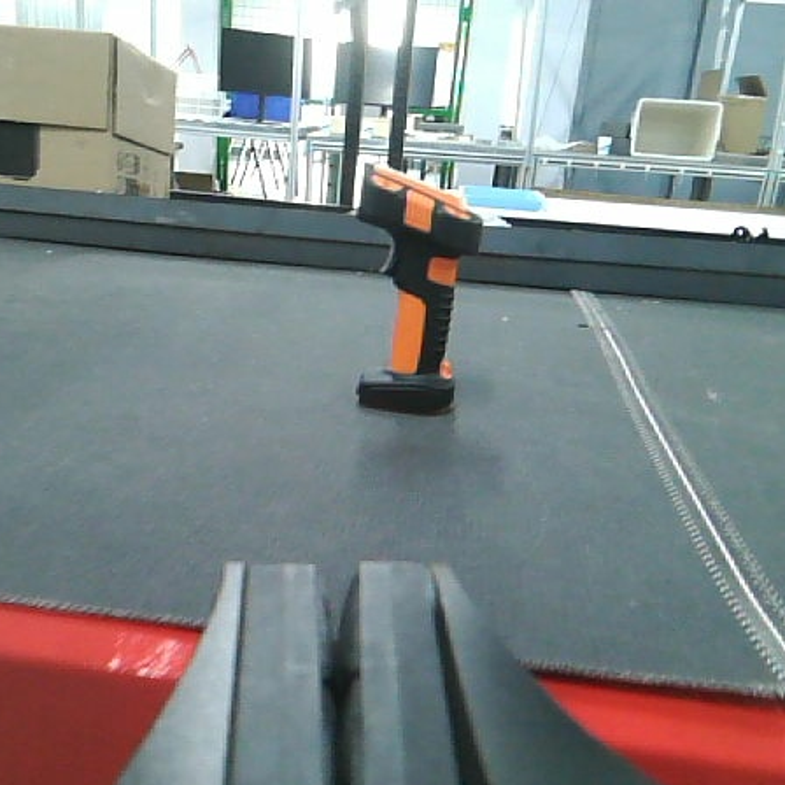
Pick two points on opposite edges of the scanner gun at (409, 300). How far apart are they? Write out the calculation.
Actual size ≈ 17.5 cm
Opposite edges: (396, 410), (424, 182)
Apparent size = √((424 - 396)² + (410 - 182)²) = 230 px
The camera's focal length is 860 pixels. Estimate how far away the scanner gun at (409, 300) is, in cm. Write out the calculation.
Depth = focal length × actual size / apparent size = 860 × 17.5 / 230 = 65.4 cm
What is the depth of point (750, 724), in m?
0.326
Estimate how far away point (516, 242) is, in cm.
116.6
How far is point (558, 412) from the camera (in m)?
0.666
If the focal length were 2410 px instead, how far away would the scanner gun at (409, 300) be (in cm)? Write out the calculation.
Depth = focal length × actual size / apparent size = 2410 × 17.5 / 230 = 183.4 cm
